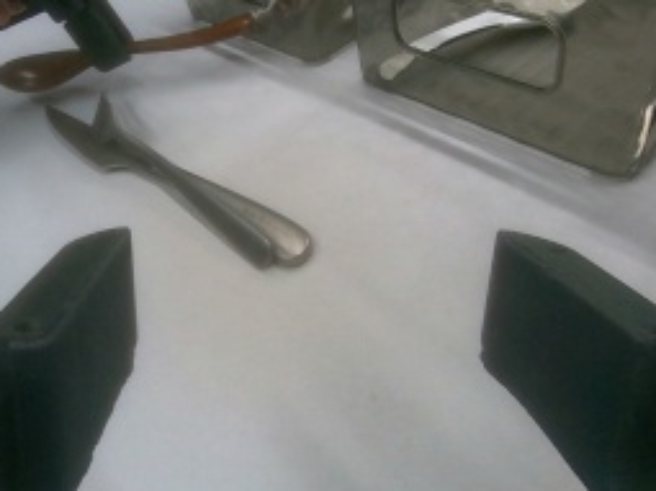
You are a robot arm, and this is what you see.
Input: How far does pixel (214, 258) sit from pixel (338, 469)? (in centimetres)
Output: 10.6 centimeters.
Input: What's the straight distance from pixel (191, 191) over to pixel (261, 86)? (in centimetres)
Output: 9.7 centimeters.
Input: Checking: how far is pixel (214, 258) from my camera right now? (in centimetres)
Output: 24.1 centimeters.
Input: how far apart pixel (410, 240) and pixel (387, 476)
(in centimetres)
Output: 9.5 centimeters.
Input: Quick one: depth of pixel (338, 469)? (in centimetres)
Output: 17.5 centimeters.
